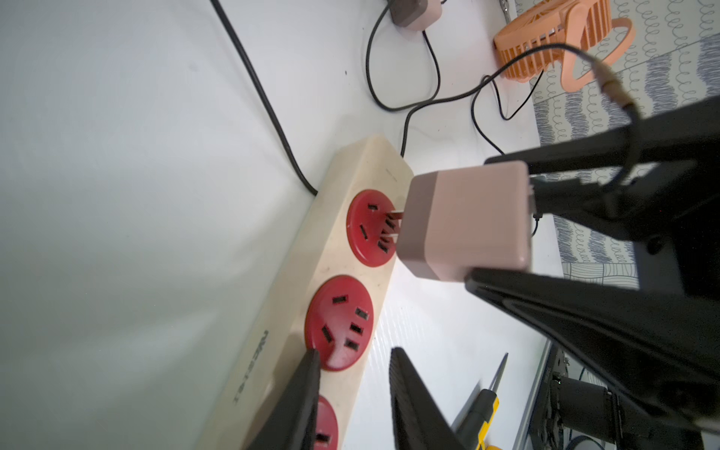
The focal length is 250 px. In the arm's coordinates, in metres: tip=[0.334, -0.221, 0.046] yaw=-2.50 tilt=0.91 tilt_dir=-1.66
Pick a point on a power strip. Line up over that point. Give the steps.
Power strip: pixel (368, 164)
Going straight down, the gripper lands at: (343, 356)
Gap right in the picture ≈ 0.017 m
Gap up in the picture ≈ 0.080 m
Picture right, in the arm's axes = (cos(yaw), sin(yaw)) = (cos(-2.50), sin(-2.50)) = (-0.801, -0.598)
Picture up, in the arm's axes = (-sin(yaw), cos(yaw)) = (0.598, -0.801)
Move = gap right × picture right + gap up × picture up = 0.017 × (-0.801, -0.598) + 0.080 × (0.598, -0.801) = (0.034, -0.074) m
Target = tip + move = (0.334, -0.221) + (0.034, -0.074) = (0.368, -0.295) m
Distance to move = √(0.034² + (-0.074)²) = 0.081 m
Already lined up (within 0.02 m)? 0.081 ≥ 0.02, so no
